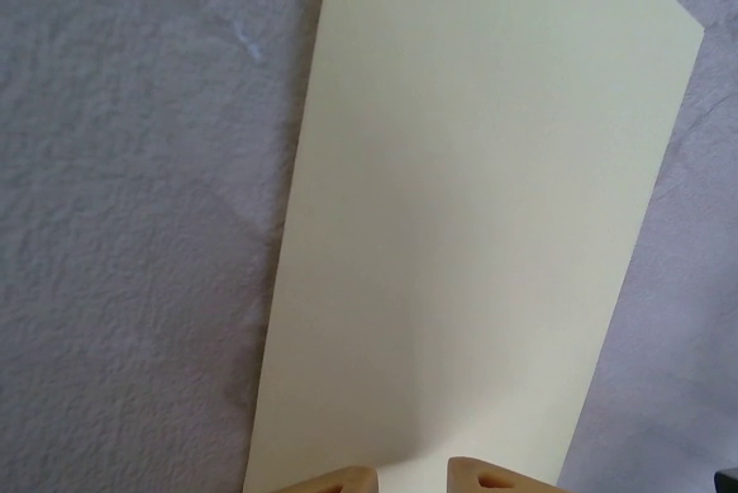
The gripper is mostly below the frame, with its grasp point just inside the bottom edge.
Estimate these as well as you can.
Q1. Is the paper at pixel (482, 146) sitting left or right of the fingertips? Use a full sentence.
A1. With respect to the fingers, the paper at pixel (482, 146) is located on the right.

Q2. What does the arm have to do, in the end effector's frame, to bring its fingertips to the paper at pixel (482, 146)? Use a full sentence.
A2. The hand-frame displacement from the fingertips to the paper at pixel (482, 146) is 1.3 cm to the right, 5.9 cm up and 1.6 cm forward.

